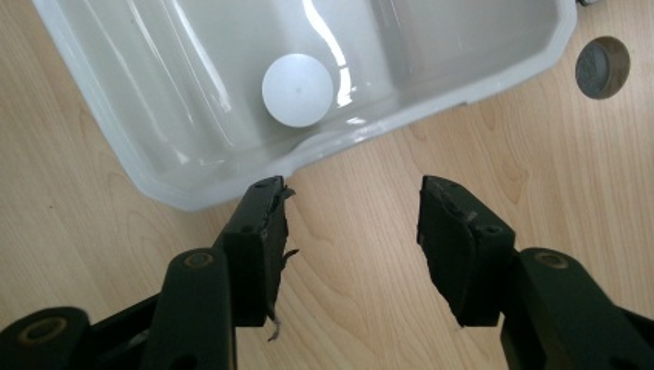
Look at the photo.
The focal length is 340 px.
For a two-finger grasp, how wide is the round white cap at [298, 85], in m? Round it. 0.04m
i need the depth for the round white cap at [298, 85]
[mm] 188mm
